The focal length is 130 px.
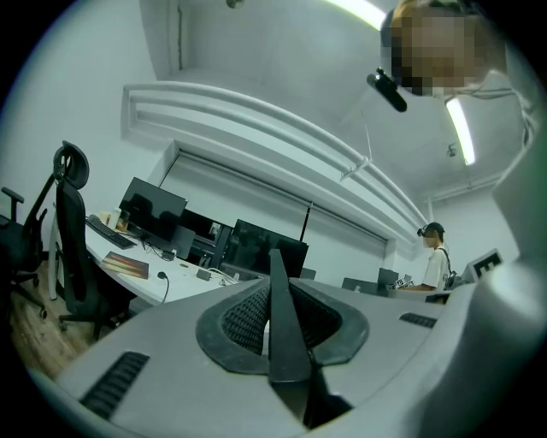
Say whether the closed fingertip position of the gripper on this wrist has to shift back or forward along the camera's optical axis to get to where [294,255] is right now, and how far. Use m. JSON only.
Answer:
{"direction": "forward", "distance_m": 0.874}

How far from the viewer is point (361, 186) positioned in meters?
1.456

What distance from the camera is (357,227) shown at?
5.632ft

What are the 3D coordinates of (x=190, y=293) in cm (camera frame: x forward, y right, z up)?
(46.3, -37.6, -33.7)

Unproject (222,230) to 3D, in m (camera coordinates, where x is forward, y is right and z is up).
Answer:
(1.288, -0.546, -0.130)

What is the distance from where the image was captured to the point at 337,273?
1541 mm

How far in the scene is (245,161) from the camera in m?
1.228

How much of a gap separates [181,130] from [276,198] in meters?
1.367

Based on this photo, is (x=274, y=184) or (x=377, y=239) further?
(x=377, y=239)

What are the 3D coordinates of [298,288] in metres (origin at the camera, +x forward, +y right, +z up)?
(0.091, 0.018, -0.055)

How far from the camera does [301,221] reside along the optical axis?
1.513 m

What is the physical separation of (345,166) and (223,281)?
1452 millimetres

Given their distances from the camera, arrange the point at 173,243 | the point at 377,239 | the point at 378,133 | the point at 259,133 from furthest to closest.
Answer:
the point at 377,239 > the point at 378,133 > the point at 259,133 > the point at 173,243

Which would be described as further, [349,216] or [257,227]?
[349,216]

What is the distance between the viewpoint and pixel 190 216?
1.238m

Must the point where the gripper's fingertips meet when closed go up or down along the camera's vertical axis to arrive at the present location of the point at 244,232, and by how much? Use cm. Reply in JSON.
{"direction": "down", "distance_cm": 4.8}

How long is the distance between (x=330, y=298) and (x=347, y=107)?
2.227 metres

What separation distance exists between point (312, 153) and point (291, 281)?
4.038ft

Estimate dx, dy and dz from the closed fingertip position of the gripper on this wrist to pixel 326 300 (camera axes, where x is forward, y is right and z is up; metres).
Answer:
(-0.043, 0.023, 0.003)

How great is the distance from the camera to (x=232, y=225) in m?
1.297

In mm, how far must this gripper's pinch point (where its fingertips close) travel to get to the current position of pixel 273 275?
11

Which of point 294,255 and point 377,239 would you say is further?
point 377,239

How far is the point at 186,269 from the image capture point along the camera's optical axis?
73.7 cm

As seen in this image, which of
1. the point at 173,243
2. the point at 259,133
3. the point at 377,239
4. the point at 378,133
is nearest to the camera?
the point at 173,243

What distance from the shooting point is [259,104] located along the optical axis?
30.55 inches

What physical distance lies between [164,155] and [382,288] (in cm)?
261.7

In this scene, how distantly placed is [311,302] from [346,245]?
1882 mm
